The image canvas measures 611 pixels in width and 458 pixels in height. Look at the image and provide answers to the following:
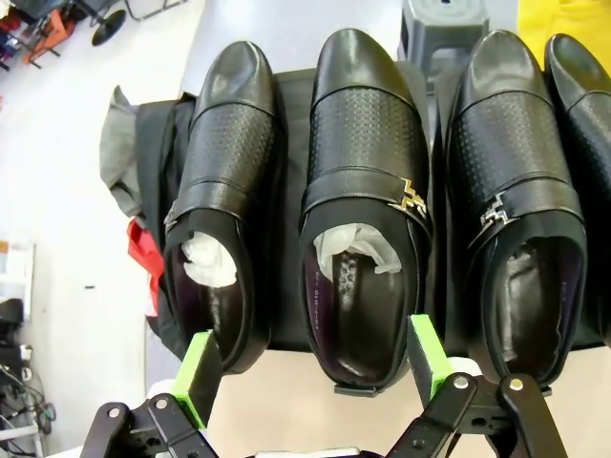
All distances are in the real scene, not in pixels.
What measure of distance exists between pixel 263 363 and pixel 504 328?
0.26 m

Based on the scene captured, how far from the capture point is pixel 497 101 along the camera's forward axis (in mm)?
209

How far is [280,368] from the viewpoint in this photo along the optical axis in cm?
36.7

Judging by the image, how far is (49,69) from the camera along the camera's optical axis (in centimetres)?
215.5

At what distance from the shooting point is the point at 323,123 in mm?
219

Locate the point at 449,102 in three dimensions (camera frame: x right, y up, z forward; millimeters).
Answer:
(115, 108, 254)

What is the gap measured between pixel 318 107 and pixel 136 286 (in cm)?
155.4

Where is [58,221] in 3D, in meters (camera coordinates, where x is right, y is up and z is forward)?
(-1.525, 0.079, 1.740)

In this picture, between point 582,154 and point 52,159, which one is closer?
point 582,154

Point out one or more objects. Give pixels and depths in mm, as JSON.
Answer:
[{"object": "shoe", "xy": [368, 190], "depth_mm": 189}]

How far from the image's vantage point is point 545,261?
0.688 feet

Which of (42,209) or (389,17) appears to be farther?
(42,209)

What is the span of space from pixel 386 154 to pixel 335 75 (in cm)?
7.3

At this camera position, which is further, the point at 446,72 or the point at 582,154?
the point at 446,72

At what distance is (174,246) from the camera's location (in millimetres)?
228

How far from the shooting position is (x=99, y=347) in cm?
151.5

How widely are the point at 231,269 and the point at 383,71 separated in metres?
0.18

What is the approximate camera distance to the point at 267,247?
25.2cm
